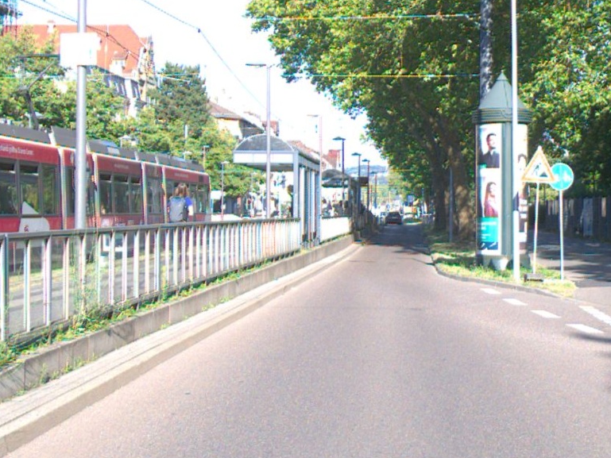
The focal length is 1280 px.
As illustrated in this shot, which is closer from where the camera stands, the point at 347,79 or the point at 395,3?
the point at 395,3

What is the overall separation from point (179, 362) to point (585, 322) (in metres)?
9.06

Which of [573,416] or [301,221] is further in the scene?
[301,221]

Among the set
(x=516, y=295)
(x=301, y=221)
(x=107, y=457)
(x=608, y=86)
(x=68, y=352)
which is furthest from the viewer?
(x=608, y=86)

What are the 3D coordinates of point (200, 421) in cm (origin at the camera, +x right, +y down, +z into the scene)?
(-82, 144, 1021)

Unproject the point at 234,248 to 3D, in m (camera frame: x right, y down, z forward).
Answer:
(-1.24, 0.33, 22.82)

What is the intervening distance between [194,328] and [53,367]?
6.34m

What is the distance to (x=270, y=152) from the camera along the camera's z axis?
4163 cm

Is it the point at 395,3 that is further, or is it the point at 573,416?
the point at 395,3

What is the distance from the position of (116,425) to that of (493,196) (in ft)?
85.4

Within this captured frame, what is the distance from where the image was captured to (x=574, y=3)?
1481 inches

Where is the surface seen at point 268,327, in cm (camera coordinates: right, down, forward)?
(-54, 139, 1910)

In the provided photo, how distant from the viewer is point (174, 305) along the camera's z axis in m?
17.0

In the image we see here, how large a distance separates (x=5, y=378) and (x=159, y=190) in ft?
118

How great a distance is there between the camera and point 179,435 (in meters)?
9.65

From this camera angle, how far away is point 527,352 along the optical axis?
51.2 feet

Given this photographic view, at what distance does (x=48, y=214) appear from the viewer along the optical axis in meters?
31.7

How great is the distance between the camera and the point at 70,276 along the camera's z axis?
39.0ft

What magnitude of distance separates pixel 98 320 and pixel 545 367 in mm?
4880

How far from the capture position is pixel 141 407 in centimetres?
1100

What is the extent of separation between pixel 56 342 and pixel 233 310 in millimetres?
9218

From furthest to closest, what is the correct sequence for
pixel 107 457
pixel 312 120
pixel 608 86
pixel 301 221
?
1. pixel 312 120
2. pixel 608 86
3. pixel 301 221
4. pixel 107 457

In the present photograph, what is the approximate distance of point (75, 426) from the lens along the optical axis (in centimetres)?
979
